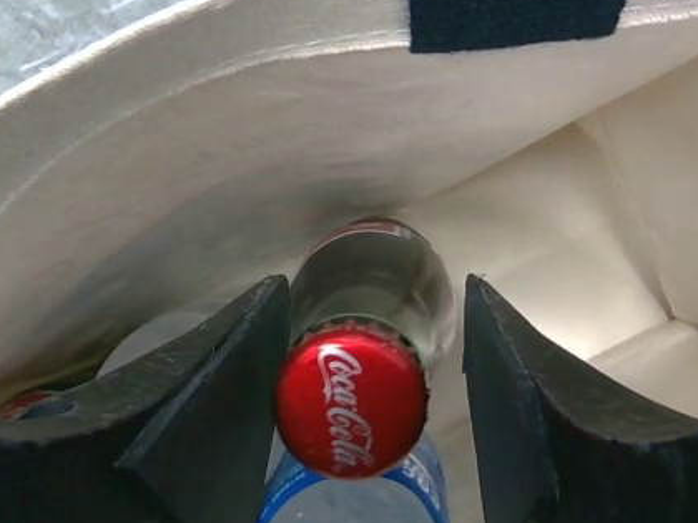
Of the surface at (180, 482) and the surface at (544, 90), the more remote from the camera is the surface at (544, 90).
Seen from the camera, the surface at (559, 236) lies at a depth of 0.346 m.
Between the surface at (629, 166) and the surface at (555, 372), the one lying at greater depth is the surface at (629, 166).
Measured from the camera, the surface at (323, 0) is 0.105 m away.
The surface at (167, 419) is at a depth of 0.079 m.
